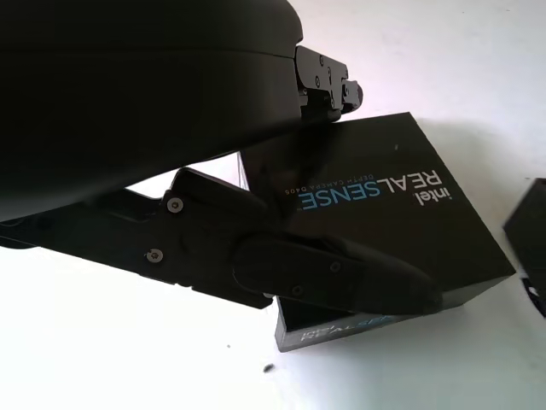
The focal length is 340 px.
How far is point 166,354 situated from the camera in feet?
0.532

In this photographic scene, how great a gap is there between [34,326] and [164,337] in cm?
6.8

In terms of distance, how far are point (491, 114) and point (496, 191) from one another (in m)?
0.071

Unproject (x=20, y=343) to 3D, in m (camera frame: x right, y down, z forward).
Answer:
(-0.125, 0.071, 0.165)

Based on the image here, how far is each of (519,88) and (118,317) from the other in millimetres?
323

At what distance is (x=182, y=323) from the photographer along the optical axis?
172mm

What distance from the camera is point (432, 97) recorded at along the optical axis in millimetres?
252

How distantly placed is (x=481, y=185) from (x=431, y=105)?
0.241 feet

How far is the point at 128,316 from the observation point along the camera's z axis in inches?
6.85

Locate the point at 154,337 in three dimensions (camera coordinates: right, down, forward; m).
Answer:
(-0.059, 0.069, 0.168)

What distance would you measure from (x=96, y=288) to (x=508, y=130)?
28.7 centimetres

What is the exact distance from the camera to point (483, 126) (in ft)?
0.778

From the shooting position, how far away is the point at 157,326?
6.73 inches

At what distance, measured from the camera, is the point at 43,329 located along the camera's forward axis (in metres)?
0.170

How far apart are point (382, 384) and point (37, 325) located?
0.572 ft

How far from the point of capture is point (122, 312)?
6.91 inches

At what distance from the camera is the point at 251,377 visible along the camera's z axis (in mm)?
156

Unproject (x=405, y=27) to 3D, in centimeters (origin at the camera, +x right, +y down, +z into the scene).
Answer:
(12.0, -15.6, 29.8)

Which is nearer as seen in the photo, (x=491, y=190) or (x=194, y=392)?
(x=194, y=392)

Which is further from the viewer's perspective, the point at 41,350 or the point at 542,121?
the point at 542,121

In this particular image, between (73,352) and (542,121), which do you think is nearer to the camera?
(73,352)
